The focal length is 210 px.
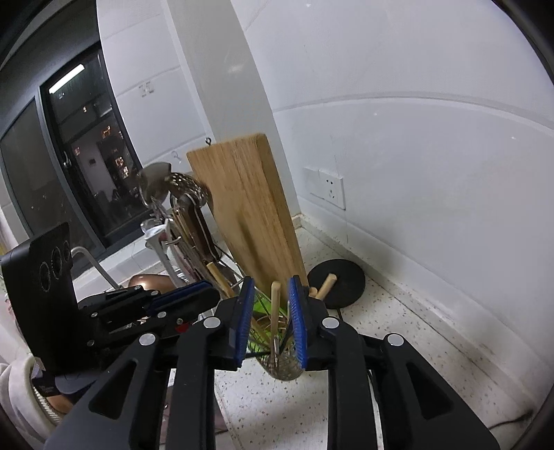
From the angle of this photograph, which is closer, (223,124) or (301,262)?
(301,262)

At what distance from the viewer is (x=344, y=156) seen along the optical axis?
1.363ft

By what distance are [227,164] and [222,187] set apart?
0.193ft

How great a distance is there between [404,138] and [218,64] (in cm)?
53.3

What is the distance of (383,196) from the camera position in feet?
1.194

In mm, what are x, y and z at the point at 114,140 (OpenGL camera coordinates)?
(-691, 400, -675)

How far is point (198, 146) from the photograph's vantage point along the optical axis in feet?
2.337

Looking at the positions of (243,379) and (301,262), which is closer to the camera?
(301,262)

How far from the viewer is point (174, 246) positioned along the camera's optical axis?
259 mm

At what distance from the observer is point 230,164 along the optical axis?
0.816 feet

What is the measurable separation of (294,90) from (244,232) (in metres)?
0.367

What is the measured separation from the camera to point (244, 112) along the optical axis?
0.558 meters

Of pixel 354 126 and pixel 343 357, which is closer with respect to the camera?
pixel 343 357

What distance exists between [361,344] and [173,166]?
809mm

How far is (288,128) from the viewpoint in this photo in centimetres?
55.4

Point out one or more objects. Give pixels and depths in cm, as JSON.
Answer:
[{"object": "metal cup", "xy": [284, 367], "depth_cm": 28.1}]

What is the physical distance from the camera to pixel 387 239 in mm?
408

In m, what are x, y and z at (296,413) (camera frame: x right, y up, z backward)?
(0.043, -0.339, -0.290)
